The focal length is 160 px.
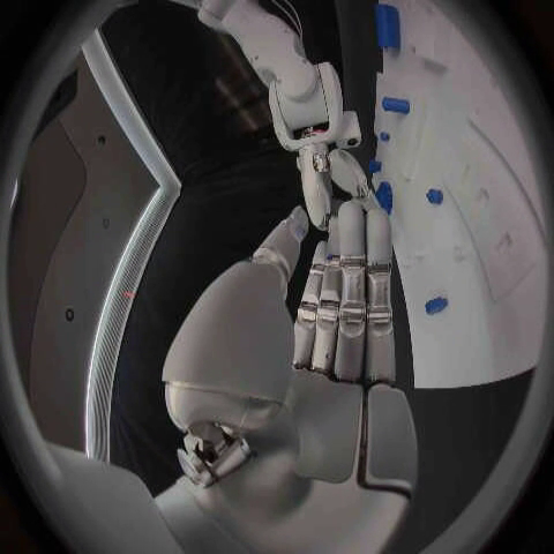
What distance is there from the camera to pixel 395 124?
16.2 cm

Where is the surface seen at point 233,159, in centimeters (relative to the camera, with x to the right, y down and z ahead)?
(-44.4, -92.1, 135.1)

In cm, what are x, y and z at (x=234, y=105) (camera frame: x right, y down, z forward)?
(-36.4, -113.3, 98.0)

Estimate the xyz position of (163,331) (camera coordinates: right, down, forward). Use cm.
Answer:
(-70.4, 26.5, 78.8)

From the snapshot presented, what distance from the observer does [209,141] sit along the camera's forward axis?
3.976 feet

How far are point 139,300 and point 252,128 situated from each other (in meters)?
1.466

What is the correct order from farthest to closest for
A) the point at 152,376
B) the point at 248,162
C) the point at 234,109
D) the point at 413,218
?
the point at 248,162 → the point at 234,109 → the point at 152,376 → the point at 413,218

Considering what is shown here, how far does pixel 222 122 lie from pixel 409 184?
1504 mm

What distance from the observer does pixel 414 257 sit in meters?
0.194

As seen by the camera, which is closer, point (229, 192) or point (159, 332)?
point (159, 332)

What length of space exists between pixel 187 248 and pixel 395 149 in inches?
47.03

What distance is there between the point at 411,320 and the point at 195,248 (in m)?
1.146

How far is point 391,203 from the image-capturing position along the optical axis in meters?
0.257

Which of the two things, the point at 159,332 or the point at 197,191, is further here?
the point at 197,191

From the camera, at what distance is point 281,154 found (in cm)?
125.2

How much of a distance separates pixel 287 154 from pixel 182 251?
1068mm

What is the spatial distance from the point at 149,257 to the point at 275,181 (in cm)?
116.8

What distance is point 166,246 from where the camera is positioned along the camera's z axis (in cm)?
110.7

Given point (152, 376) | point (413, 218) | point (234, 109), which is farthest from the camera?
point (234, 109)

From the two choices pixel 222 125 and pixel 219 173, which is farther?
pixel 219 173

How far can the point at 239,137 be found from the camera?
119.6 centimetres

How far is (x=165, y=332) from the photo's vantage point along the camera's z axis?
78.1 cm

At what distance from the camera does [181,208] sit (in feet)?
4.277
